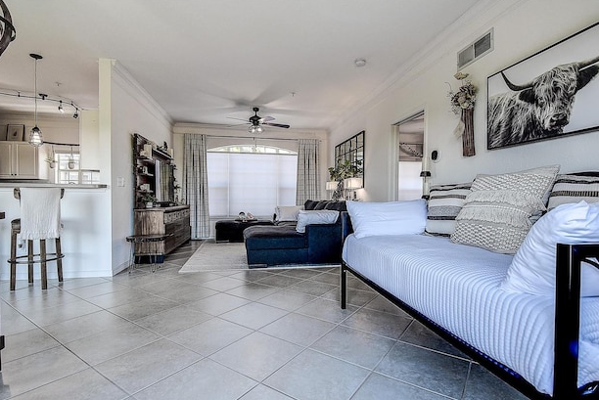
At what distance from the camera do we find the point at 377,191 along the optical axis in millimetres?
4739

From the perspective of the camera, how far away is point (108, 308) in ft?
8.21

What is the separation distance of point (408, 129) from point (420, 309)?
21.1 feet

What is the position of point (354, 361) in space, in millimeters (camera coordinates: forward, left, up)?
(1659, -314, -916)

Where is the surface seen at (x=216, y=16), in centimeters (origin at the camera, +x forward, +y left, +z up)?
(281, 78, 174)

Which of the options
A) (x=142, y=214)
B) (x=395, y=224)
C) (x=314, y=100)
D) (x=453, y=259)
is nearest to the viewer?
(x=453, y=259)

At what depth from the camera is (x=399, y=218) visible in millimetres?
2459

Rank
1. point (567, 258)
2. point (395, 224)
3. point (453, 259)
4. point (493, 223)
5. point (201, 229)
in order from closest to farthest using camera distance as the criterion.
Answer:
point (567, 258), point (453, 259), point (493, 223), point (395, 224), point (201, 229)

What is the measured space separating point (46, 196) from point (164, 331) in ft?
7.17

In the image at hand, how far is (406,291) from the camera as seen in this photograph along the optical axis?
152 cm

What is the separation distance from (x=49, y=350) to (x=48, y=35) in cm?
321

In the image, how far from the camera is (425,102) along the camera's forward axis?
11.4ft

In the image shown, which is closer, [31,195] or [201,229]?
[31,195]

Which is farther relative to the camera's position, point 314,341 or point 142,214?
point 142,214

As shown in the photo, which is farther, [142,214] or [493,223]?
[142,214]

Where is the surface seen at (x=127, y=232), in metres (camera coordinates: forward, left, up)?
(4.27, 2.48, -0.47)

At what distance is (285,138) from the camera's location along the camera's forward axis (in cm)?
771

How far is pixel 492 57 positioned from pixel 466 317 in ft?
8.03

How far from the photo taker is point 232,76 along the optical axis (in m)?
4.27

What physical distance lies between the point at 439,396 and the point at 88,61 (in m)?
4.91

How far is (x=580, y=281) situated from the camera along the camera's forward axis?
789mm

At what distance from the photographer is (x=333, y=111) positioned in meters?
6.01

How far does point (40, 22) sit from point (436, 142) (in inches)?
166
